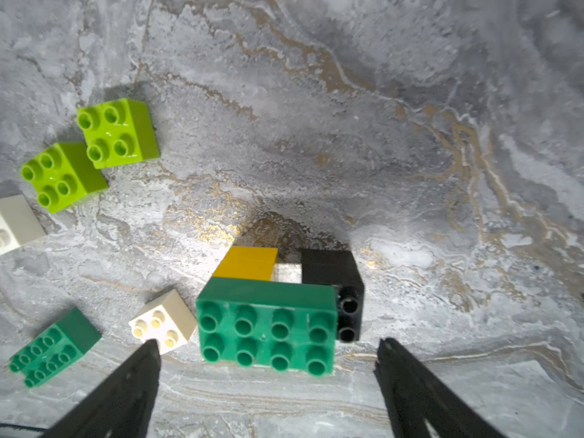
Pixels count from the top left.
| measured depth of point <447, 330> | 7 inches |
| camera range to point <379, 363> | 4 inches |
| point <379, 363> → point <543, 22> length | 7 inches |
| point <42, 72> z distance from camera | 5 inches |
